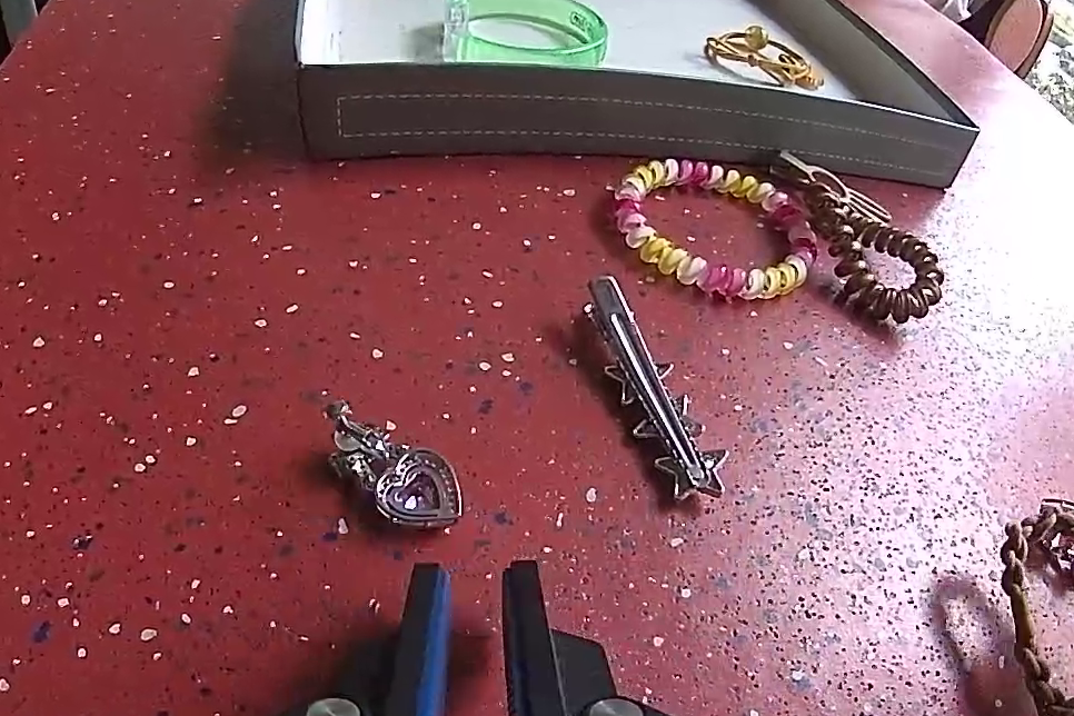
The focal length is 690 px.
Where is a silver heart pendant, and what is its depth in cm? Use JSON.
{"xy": [414, 486], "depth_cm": 14.8}
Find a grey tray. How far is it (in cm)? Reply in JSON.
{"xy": [625, 121], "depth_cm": 22.1}
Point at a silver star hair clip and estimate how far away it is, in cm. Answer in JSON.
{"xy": [652, 404], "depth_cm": 16.2}
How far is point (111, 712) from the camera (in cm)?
11.7
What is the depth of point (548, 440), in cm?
16.3
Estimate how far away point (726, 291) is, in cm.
19.3
